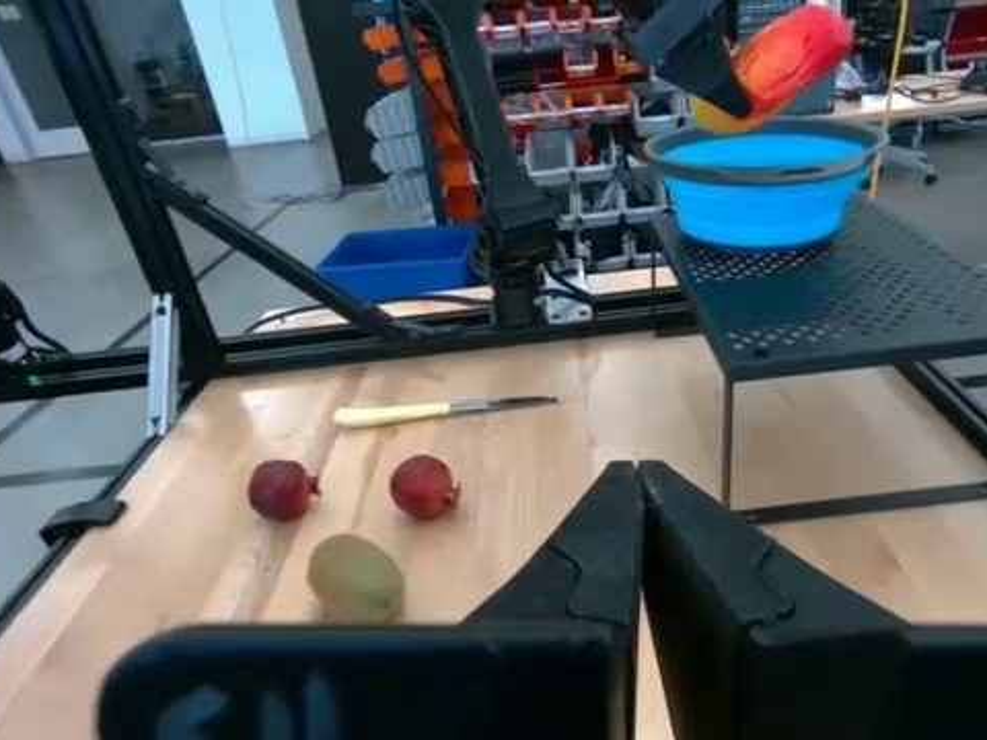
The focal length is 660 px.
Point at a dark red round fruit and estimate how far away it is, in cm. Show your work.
Position in the image: (426, 492)
Edges: (407, 459), (439, 517)
Apparent size = √((439 - 407)² + (517 - 459)²) = 66 px
True size ≈ 5.0 cm
Depth = focal length × true size / apparent size = 660 × 5.0 / 66 = 50.0 cm
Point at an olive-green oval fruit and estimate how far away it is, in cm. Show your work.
Position in the image: (356, 584)
Edges: (309, 578), (401, 578)
Apparent size = 401 - 309 = 92 px
True size ≈ 5.7 cm
Depth = focal length × true size / apparent size = 660 × 5.7 / 92 = 40.9 cm
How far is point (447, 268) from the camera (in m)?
2.275
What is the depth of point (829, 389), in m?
0.614
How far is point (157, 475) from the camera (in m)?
0.597
